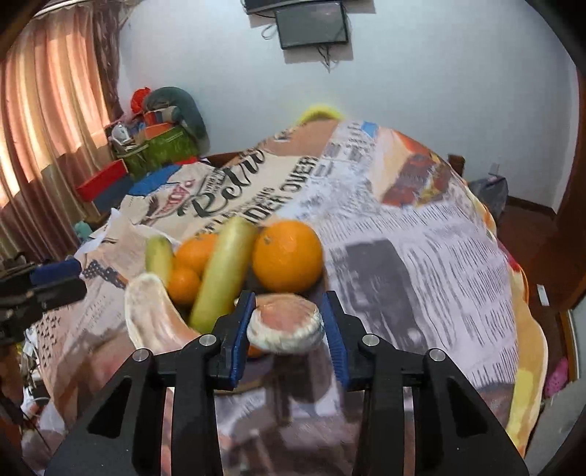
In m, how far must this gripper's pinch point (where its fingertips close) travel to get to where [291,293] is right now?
0.063

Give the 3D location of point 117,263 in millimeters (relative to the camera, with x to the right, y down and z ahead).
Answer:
(-259, 31, 276)

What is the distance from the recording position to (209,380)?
0.206ft

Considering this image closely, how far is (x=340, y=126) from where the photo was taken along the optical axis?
0.541 m

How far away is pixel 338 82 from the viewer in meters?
1.075

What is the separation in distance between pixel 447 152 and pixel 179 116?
1885 mm

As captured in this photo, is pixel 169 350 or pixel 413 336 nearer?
pixel 169 350

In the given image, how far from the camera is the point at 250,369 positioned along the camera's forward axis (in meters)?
0.151

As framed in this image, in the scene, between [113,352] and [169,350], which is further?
[113,352]

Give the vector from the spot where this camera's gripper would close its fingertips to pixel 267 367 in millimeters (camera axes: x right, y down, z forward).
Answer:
(-15, 55, 20)

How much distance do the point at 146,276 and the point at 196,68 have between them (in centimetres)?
173.3

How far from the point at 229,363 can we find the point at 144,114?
1.943 metres

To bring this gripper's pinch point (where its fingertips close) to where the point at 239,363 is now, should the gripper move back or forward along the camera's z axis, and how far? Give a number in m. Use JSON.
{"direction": "back", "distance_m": 0.057}

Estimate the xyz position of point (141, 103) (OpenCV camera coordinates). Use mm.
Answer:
(-1233, -1192, 1359)

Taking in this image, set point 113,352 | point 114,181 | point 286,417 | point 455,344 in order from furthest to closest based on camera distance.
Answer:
point 114,181, point 113,352, point 455,344, point 286,417

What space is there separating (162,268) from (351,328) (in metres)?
0.195

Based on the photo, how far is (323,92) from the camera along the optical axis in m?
1.146

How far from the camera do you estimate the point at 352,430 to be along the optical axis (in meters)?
0.110

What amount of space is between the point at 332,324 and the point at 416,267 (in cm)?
16.0

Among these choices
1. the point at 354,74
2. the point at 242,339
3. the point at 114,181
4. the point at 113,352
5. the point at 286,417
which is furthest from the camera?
the point at 354,74

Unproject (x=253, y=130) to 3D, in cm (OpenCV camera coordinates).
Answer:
(-23.1, -79.5, 145.3)

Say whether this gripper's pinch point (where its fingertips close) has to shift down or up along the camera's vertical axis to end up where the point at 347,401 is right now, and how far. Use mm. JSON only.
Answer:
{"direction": "down", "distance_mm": 76}

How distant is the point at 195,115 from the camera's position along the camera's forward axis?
137.5 centimetres

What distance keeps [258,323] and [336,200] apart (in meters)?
0.278

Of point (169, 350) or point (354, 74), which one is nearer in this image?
point (169, 350)

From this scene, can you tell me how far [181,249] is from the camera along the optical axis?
0.724ft

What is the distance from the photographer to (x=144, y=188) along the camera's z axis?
2.862 feet
